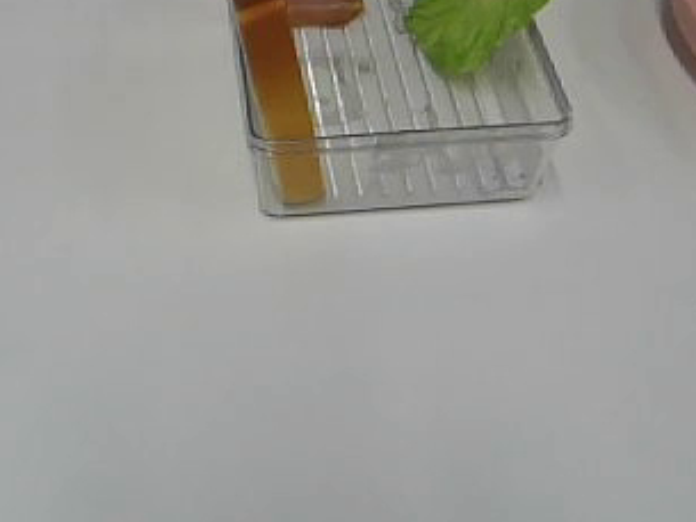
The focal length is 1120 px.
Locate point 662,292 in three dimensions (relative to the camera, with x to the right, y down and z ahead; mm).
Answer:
(127, 13, 469)

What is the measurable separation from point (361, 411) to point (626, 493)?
97 mm

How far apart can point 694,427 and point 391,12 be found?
10.46 inches

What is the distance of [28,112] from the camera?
513mm

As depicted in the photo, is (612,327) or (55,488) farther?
(612,327)

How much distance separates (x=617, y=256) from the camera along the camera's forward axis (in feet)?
1.576

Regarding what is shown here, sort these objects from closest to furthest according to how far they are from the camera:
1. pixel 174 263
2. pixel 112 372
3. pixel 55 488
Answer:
pixel 55 488, pixel 112 372, pixel 174 263

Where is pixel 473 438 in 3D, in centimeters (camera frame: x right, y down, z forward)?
(4.5, 6.5, 41.6)

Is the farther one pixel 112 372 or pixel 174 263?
pixel 174 263

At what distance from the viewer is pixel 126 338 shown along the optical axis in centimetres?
43.4

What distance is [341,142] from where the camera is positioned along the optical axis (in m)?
0.456

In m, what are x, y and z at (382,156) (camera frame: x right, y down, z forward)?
(0.014, -0.044, 0.470)

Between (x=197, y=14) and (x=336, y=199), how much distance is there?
14.9 centimetres

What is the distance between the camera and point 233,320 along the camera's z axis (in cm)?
44.4

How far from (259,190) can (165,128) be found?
0.059 m

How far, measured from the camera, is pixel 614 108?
0.542m

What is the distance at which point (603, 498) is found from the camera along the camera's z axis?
40.4cm

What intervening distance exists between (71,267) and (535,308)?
0.618 feet

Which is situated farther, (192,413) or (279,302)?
(279,302)

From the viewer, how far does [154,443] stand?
404 millimetres

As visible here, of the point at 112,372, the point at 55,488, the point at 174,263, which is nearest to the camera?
the point at 55,488

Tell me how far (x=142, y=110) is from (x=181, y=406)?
6.53 inches

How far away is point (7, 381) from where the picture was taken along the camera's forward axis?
417 millimetres
